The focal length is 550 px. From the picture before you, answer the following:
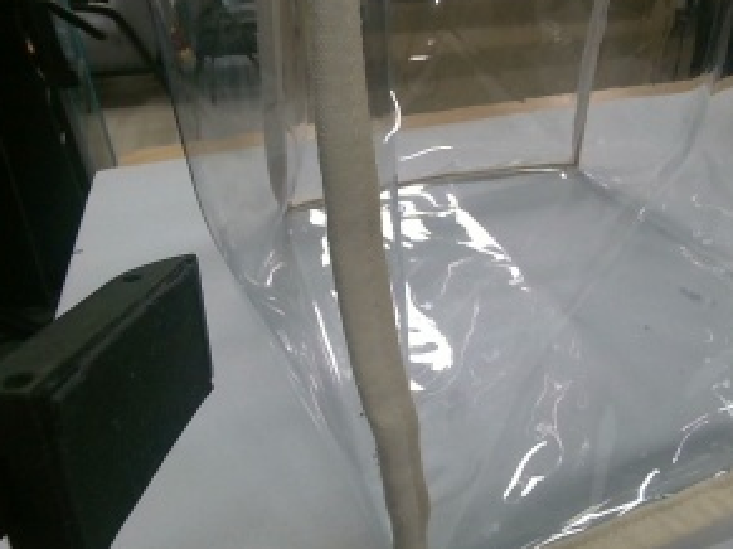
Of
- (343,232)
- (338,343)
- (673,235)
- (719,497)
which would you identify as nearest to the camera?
(343,232)

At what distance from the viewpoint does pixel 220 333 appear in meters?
0.25

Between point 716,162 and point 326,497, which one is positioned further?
point 716,162

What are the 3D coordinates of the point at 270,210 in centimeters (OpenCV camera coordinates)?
(-5.1, -3.5, 30.2)

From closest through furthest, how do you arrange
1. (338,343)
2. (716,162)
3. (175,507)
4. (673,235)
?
(175,507) < (338,343) < (673,235) < (716,162)

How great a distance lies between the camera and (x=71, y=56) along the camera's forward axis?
146.1 cm

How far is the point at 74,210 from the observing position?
4.789ft

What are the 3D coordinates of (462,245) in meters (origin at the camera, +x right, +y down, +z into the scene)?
(0.052, -0.016, 0.293)

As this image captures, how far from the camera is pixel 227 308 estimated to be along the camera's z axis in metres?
0.26

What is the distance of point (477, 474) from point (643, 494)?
52 mm

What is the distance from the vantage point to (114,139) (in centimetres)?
249.6

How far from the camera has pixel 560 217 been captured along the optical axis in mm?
314

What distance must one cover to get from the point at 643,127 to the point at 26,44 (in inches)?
51.76

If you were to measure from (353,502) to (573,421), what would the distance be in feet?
0.26

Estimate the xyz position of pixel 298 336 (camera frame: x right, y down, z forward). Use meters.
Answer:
(-0.027, 0.025, 0.231)

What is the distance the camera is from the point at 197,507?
0.577 feet

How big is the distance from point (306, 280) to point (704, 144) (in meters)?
0.35

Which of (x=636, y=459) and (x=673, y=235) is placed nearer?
(x=636, y=459)

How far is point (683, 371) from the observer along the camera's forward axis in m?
0.20

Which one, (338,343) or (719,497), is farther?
(338,343)

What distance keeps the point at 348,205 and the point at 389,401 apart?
0.04m

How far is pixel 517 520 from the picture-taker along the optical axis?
16.0 cm

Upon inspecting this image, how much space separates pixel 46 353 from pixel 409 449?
0.251ft
